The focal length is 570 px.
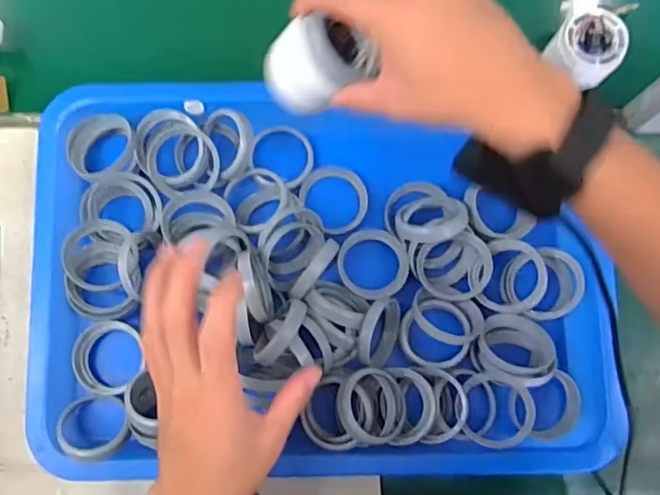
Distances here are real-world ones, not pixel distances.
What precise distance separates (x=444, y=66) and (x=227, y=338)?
18.6 cm

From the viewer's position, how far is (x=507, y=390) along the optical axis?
18.88 inches

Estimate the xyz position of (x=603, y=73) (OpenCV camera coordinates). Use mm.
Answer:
(238, -149, 541)

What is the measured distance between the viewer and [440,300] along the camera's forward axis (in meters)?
0.489

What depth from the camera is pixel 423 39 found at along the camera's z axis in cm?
32.4

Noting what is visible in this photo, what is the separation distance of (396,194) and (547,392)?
0.214 m

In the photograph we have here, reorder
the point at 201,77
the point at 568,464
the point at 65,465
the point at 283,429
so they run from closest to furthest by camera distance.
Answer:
the point at 283,429 → the point at 65,465 → the point at 568,464 → the point at 201,77

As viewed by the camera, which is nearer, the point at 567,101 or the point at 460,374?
the point at 567,101

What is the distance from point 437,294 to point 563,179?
191 mm

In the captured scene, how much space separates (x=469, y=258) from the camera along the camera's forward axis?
50.6cm

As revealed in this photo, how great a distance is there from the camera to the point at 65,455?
418mm

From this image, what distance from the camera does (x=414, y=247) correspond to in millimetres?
488

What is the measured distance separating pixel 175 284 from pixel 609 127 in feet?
0.797

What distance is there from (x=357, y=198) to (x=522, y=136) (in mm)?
216

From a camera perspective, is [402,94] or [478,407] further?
[478,407]

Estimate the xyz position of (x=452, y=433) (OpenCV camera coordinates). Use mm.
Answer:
(97, 149, 453)

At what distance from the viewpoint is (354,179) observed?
0.514 metres

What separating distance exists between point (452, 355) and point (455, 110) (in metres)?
0.223

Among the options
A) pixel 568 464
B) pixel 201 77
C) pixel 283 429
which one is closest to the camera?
pixel 283 429

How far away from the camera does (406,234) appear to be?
0.494 meters

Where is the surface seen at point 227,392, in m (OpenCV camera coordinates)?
(-0.053, 0.075, 0.289)

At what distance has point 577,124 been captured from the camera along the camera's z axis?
31.7cm

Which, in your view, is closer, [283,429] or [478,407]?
[283,429]
